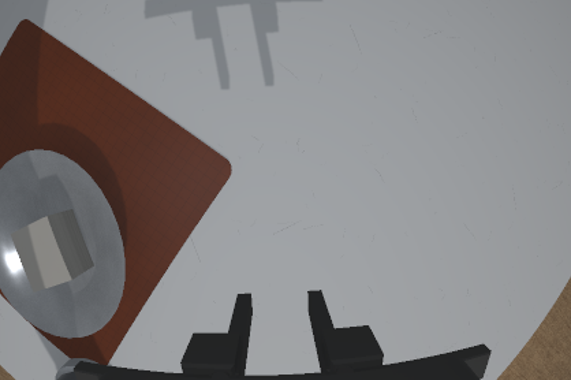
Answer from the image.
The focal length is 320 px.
- What's the sideways correction so the jaws line up with the plate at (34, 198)?
(1) left: 229 mm
(2) right: 229 mm
- 1
- tcp to the block along the approach axis, how far
(1) 136 mm
(2) 95 mm
(3) 66 mm
- 3
- How much lateral travel brings the tool tip in line with the surface at (254, 226)?
- Left: 18 mm
- is the block more right than the gripper fingers
(1) No
(2) Yes
- 1
- The surface at (461, 95), left or right of the fingertips, and how much?
(1) left: 167 mm
(2) right: 167 mm
- 2
